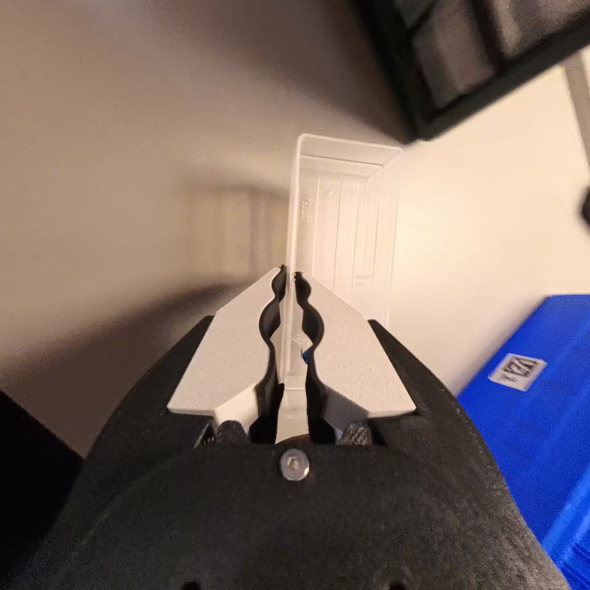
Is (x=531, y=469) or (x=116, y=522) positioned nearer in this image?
(x=116, y=522)

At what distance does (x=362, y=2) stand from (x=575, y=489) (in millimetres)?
358

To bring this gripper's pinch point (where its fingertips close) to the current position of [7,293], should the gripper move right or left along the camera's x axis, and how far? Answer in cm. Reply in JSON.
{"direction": "left", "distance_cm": 15.2}

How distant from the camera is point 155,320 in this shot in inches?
6.19

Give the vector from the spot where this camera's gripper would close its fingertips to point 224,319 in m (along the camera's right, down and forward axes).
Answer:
(-0.026, 0.024, -0.058)

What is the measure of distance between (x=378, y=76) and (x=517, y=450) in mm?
313

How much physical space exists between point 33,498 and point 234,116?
0.880 ft

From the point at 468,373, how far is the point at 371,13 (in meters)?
0.33

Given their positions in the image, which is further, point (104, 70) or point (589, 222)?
point (589, 222)

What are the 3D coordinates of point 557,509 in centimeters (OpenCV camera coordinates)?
(16.2, 13.2, 15.2)

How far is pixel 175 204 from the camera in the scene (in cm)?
15.6

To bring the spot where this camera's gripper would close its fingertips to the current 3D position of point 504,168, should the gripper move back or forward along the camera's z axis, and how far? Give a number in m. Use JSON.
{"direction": "forward", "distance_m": 0.106}

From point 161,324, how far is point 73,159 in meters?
0.10

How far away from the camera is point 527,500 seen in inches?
6.43

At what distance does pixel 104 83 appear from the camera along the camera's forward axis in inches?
5.49

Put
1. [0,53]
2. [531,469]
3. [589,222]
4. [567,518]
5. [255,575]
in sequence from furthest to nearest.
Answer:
1. [589,222]
2. [531,469]
3. [567,518]
4. [0,53]
5. [255,575]

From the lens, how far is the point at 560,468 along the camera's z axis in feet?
0.55

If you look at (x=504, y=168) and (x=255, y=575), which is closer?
(x=255, y=575)

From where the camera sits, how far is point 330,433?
7.41 inches

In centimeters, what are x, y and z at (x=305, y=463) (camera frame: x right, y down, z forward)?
(0.2, 3.5, 5.2)

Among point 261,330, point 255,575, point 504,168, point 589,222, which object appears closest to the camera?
point 255,575

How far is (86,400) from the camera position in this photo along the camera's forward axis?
14.7 centimetres

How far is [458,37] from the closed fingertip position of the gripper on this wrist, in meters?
0.18

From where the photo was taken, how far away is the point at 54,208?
0.14 metres

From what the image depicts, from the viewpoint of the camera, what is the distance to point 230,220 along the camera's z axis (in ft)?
0.55

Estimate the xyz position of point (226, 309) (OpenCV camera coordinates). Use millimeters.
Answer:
(-27, 6, 99)

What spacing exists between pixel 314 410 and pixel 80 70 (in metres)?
0.21
